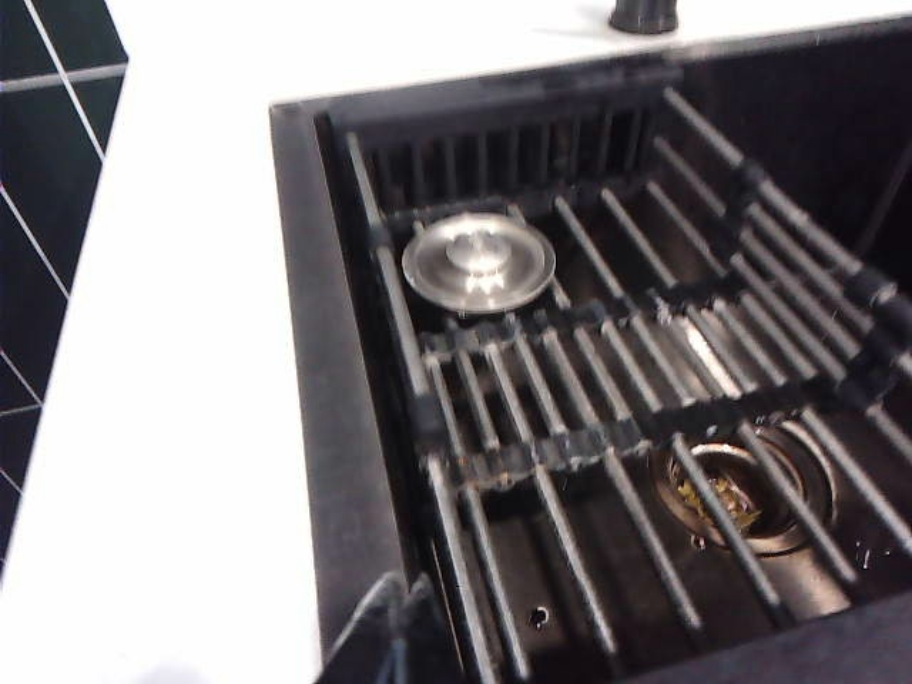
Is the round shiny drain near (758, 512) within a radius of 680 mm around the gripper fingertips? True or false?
True.
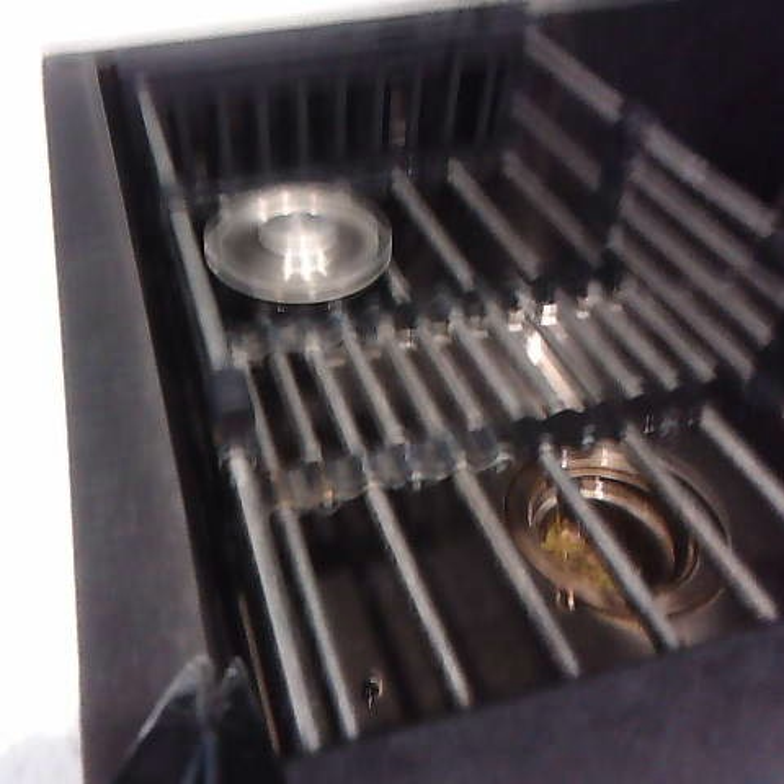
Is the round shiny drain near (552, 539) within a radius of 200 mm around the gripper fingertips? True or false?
False.
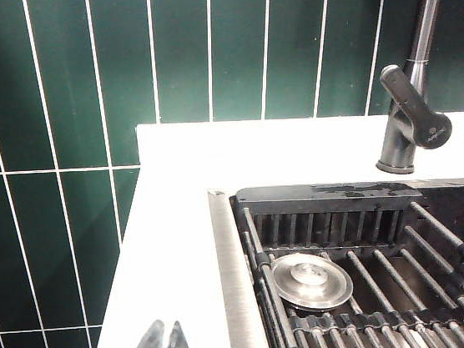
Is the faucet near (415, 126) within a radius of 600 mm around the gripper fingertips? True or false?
True.
